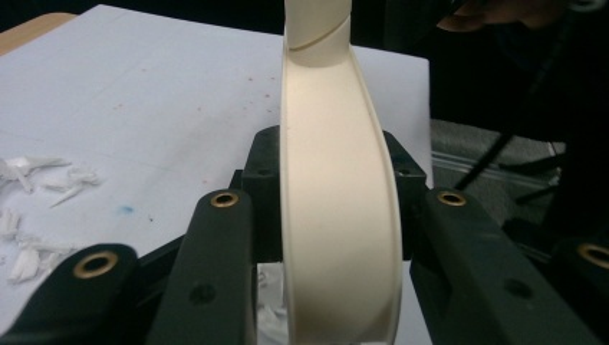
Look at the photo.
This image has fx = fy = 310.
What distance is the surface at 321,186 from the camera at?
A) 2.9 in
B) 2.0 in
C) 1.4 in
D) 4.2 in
A) 2.9 in
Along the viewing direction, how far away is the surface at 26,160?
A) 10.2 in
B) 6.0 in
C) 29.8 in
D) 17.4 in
A) 10.2 in
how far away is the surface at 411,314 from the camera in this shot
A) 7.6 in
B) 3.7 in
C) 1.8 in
A) 7.6 in
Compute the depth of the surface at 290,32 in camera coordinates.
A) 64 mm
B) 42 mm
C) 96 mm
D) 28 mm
C) 96 mm
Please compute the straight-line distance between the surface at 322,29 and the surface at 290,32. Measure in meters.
0.010 m
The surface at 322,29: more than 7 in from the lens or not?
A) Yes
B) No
B) No
